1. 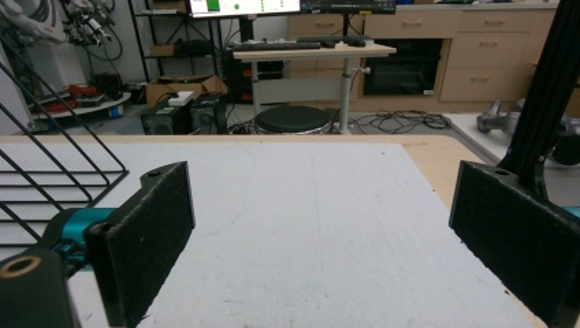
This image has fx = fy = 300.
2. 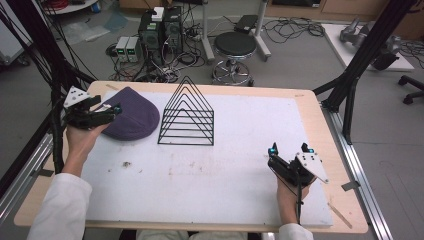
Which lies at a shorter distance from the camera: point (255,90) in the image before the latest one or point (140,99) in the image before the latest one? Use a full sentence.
In the comparison between point (255,90) in the image before the latest one and point (140,99) in the image before the latest one, the closer to the camera is point (255,90) in the image before the latest one.
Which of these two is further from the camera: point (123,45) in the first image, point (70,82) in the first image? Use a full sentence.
Between point (123,45) in the first image and point (70,82) in the first image, the one lying at greater depth is point (123,45) in the first image.
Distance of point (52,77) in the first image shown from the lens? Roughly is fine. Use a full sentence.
From the lens, point (52,77) in the first image shown is about 8 ft away.
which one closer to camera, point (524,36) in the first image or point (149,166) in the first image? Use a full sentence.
Between point (149,166) in the first image and point (524,36) in the first image, the nearer to the camera turns out to be point (149,166) in the first image.
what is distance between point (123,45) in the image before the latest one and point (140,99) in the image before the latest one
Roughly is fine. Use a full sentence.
Point (123,45) in the image before the latest one and point (140,99) in the image before the latest one sit about 2 ft from each other.
